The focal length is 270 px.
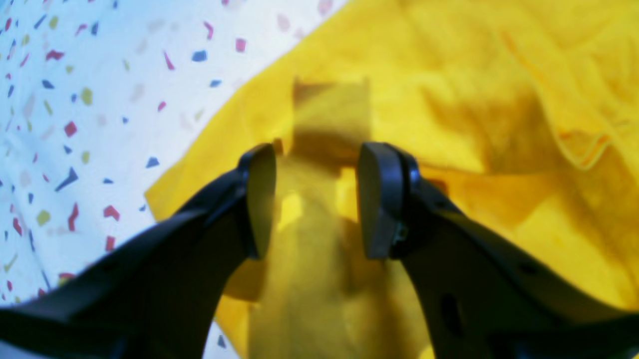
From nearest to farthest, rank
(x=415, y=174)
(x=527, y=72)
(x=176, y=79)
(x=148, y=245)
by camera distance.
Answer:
(x=148, y=245), (x=415, y=174), (x=527, y=72), (x=176, y=79)

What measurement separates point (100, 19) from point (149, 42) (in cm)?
4.2

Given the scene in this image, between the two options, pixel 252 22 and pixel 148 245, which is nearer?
pixel 148 245

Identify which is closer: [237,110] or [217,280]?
[217,280]

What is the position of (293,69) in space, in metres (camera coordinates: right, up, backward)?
(-0.016, 0.058, -0.138)

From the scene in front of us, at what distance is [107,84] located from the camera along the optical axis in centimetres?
16.5

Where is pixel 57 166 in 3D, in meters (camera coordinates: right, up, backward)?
(-0.175, 0.010, -0.175)

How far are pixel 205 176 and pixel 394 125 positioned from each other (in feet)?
0.34

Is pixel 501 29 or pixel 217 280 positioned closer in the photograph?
pixel 217 280

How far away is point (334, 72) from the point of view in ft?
0.44

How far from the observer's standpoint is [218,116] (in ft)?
0.49

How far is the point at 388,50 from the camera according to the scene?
127 mm

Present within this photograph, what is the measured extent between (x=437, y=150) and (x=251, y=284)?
113 millimetres

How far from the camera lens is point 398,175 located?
84mm

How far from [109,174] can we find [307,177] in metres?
0.13

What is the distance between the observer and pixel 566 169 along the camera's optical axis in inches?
4.33

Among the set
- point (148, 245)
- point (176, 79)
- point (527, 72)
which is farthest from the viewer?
point (176, 79)

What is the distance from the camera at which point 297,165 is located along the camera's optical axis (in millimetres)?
137

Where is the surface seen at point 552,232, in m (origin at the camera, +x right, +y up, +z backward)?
(0.095, -0.021, -0.112)

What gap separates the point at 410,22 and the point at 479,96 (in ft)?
0.15

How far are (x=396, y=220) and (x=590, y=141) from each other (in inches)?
3.58

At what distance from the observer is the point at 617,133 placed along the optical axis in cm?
10.5

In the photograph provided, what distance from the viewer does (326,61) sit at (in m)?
0.14
